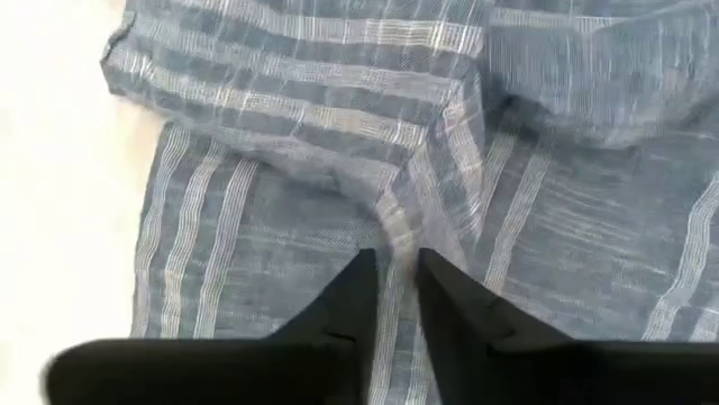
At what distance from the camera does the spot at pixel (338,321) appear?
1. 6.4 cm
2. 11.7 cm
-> 1. 6.4 cm
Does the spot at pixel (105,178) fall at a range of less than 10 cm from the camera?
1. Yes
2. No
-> 2. No
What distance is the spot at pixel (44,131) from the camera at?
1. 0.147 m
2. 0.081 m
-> 1. 0.147 m
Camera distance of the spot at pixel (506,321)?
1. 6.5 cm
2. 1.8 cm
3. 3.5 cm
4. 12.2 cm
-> 1. 6.5 cm
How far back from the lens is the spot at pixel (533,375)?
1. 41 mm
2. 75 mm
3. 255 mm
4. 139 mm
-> 1. 41 mm
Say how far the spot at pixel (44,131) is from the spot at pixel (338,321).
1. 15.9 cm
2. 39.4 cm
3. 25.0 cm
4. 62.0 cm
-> 1. 15.9 cm
